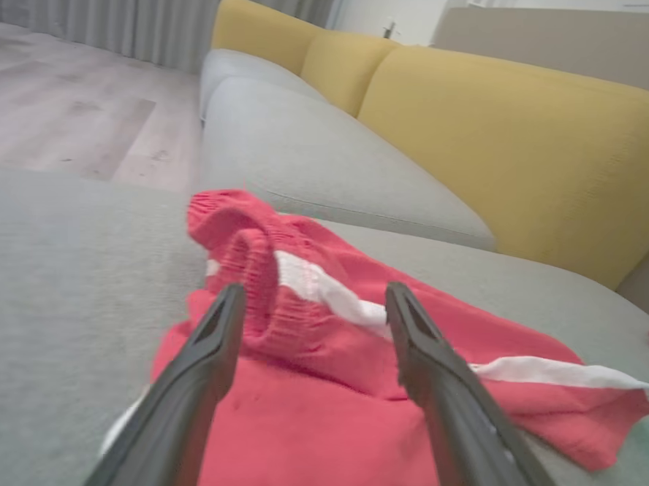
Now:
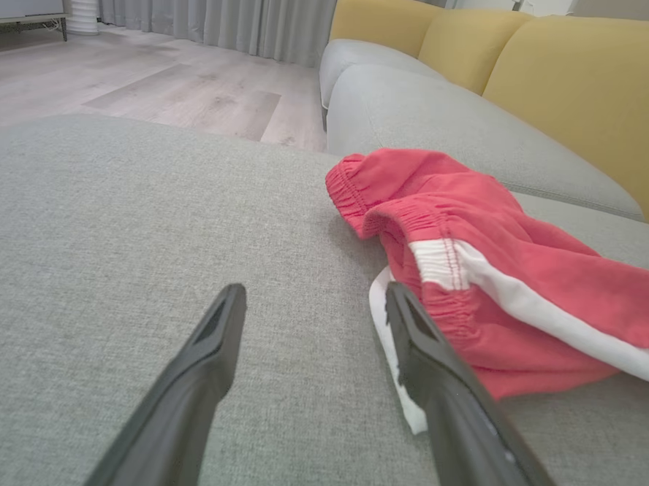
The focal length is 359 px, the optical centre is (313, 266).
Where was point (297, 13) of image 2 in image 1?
[177, 17]
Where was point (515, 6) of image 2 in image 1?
[386, 33]
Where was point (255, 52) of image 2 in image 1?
[129, 54]
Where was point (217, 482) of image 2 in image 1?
out of view
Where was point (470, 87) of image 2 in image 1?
[346, 109]
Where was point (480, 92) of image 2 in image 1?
[355, 114]
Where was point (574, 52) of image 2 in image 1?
[433, 83]
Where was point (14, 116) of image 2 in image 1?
out of view
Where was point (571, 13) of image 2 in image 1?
[432, 44]
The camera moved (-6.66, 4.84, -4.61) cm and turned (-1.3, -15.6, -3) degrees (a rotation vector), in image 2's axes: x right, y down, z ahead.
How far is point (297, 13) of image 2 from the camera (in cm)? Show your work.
In image 1: (177, 17)
Lens distortion: too large to triangulate
Estimated depth ≈ 303.8 cm
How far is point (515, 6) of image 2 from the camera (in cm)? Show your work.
In image 1: (386, 33)
Lens distortion: too large to triangulate
Estimated depth ≈ 188.8 cm
